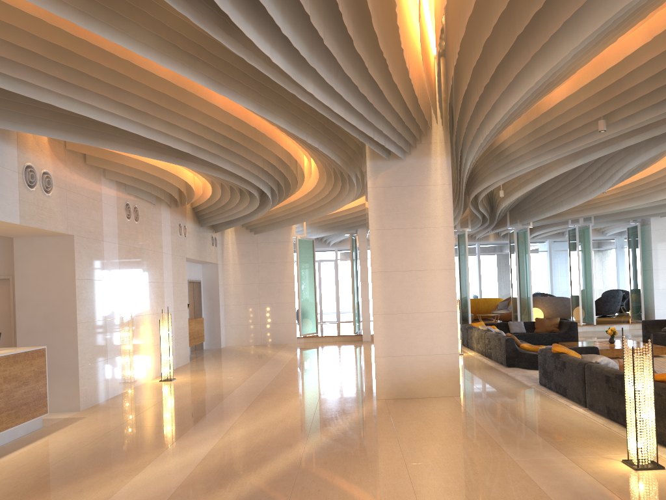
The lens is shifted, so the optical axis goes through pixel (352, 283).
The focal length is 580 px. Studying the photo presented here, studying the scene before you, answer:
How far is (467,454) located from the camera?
5.57 meters

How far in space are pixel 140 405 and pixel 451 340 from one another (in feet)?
15.7

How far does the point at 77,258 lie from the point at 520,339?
10.4 meters

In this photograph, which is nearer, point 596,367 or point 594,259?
point 596,367

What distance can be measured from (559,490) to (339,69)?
433 cm

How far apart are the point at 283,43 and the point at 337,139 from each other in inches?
126

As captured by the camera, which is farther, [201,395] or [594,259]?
[594,259]

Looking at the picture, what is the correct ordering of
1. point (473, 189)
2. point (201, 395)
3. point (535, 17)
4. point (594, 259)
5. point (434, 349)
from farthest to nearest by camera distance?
point (594, 259), point (473, 189), point (201, 395), point (434, 349), point (535, 17)

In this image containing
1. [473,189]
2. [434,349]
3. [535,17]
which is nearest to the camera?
[535,17]

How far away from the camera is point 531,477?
4829 mm

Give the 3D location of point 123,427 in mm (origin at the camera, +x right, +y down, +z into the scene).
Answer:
(-2913, 1830, 7335)

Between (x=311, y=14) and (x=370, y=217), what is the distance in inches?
170

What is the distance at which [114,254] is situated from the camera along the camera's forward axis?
9.94 metres

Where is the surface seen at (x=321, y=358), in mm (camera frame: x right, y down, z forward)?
(-761, 1819, 13987)

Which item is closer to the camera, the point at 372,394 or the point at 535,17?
the point at 535,17

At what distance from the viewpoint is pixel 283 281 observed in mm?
18369

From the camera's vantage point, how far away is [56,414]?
8363 millimetres

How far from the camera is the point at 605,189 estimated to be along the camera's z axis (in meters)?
12.1

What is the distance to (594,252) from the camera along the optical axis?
1017 inches

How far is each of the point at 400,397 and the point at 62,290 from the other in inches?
206

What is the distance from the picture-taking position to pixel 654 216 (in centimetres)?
1785

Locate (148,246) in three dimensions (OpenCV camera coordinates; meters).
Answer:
(-4.13, -0.75, 11.66)

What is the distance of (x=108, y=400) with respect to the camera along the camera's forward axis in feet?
30.8
